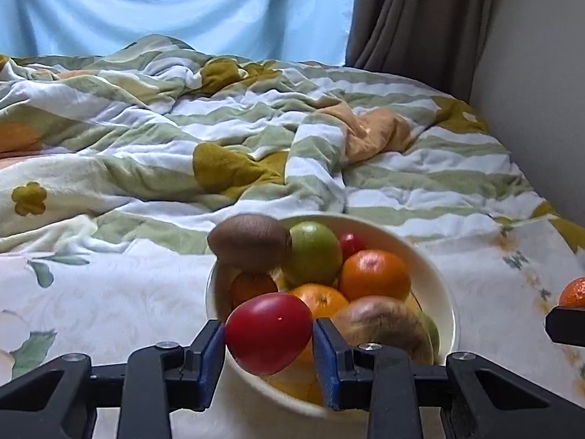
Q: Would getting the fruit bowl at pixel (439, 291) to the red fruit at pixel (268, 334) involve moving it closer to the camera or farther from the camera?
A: Closer.
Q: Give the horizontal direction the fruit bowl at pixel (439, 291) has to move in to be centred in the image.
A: Left.
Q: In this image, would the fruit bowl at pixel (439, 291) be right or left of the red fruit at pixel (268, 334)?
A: Right.
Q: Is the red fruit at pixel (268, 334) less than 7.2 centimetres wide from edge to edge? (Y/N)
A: Y.
